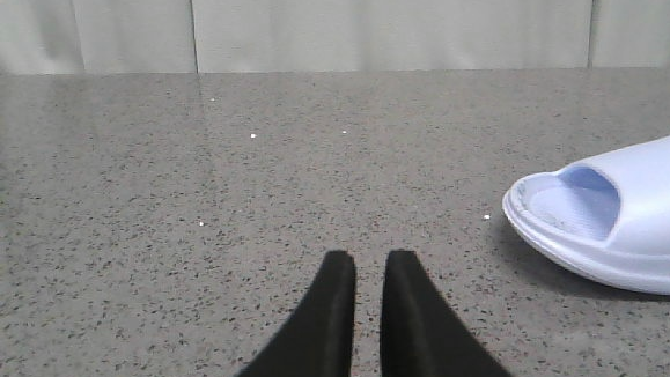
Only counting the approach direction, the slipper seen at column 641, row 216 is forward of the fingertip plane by 12.8 centimeters.
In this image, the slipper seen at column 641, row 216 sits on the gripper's right.
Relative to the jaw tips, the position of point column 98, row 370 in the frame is lower.
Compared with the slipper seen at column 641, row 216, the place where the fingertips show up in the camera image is lower.
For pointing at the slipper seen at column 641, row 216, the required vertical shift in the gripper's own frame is down.
